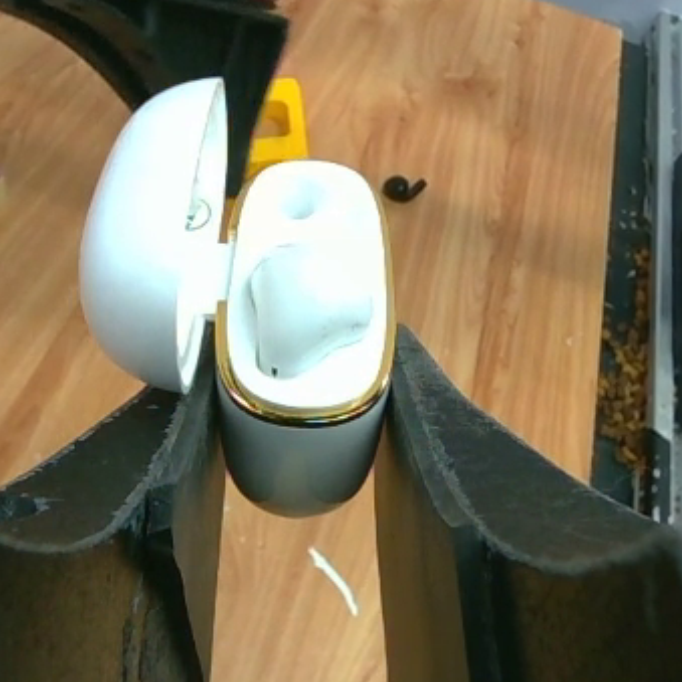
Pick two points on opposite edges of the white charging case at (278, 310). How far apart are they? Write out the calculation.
True span ≈ 4.7 cm
Edge pixels: (115, 142), (381, 416)
Span in pixels = √((381 − 115)² + (416 − 142)²) = 382 px
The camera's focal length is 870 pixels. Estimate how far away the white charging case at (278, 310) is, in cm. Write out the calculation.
Depth = focal length × true span ÷ span in pixels = 870 × 4.7 ÷ 382 = 10.7 cm
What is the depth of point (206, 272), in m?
0.109
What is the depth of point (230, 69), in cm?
35.9
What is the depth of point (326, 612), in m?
0.366
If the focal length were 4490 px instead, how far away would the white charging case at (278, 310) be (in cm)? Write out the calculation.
Depth = focal length × true span ÷ span in pixels = 4490 × 4.7 ÷ 382 = 55.2 cm
